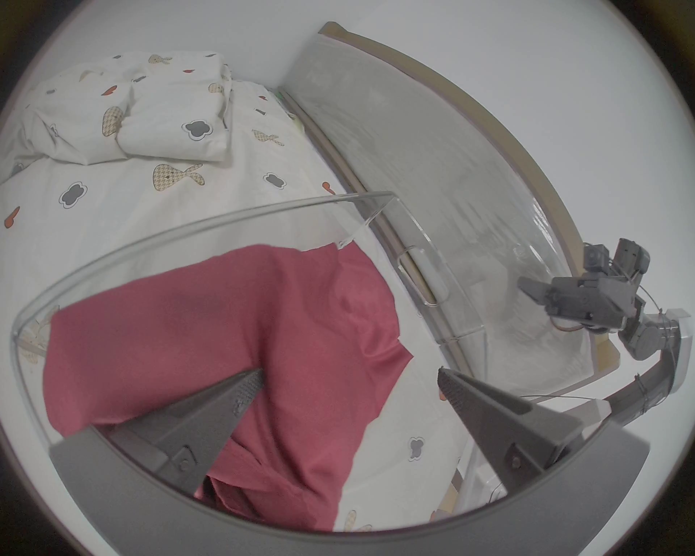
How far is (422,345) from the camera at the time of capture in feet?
1.212

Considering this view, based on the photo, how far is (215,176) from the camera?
0.763 ft

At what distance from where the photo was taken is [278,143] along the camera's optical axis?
1.284ft

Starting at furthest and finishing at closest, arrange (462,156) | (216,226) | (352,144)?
(352,144), (462,156), (216,226)

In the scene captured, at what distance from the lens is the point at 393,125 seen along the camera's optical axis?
37.5 cm

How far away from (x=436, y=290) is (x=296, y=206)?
349mm

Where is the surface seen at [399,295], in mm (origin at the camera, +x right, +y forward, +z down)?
(112, 399, 33)

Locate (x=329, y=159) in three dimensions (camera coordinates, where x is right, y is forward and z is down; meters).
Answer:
(-0.055, 0.520, -0.373)

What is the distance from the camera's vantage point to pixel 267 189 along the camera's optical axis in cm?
29.5

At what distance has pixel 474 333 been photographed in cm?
38.3

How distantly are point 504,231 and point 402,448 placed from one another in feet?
1.389

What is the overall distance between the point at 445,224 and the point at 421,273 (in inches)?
4.97

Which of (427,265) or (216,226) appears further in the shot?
(427,265)

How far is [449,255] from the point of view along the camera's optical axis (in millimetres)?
378

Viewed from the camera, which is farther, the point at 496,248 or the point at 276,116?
the point at 276,116

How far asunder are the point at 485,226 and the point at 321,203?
341 millimetres

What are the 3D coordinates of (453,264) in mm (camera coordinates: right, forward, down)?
(232, 377, -34)

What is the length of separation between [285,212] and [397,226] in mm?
270

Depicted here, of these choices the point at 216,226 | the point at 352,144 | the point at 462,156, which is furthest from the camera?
the point at 352,144

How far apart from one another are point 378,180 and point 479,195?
0.242 metres

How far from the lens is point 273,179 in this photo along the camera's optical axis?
1.040ft

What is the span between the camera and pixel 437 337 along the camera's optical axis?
417 mm

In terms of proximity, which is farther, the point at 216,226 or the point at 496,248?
the point at 496,248
